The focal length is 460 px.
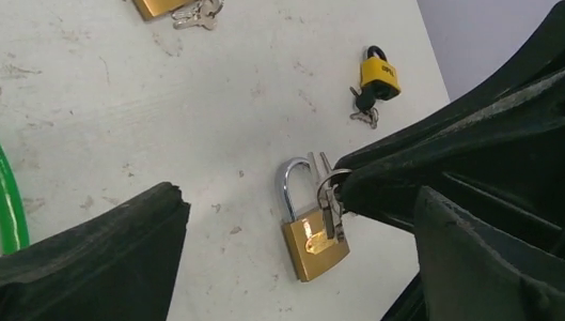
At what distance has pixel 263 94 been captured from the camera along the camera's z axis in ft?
1.334

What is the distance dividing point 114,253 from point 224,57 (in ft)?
0.985

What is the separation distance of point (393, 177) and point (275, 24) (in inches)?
12.54

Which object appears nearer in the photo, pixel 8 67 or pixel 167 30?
pixel 8 67

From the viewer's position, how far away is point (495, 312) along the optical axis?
0.079 meters

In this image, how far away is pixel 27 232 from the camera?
24.4 cm

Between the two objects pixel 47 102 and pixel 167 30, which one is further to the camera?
pixel 167 30

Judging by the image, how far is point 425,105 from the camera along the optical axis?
65.6 centimetres

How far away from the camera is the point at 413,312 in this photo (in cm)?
50.1

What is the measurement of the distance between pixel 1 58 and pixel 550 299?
28.3cm

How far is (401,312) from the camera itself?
1.606ft

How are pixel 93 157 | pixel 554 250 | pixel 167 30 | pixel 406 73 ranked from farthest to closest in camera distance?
1. pixel 406 73
2. pixel 167 30
3. pixel 93 157
4. pixel 554 250

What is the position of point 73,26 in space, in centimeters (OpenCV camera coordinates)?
(-13.0, -8.3, 29.1)

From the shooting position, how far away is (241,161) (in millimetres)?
373

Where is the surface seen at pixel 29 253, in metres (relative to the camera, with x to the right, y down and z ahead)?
(-0.049, 0.018, 0.094)

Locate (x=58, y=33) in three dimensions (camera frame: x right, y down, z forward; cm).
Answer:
(-13.5, -7.7, 28.3)

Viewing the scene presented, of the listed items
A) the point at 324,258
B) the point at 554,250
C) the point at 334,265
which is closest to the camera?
the point at 554,250

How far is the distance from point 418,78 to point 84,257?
2.051 feet

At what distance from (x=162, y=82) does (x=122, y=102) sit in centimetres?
3.7

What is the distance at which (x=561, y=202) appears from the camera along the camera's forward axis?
15.9 cm

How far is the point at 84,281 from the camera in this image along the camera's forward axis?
0.293 feet

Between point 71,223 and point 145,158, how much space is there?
2.46 inches
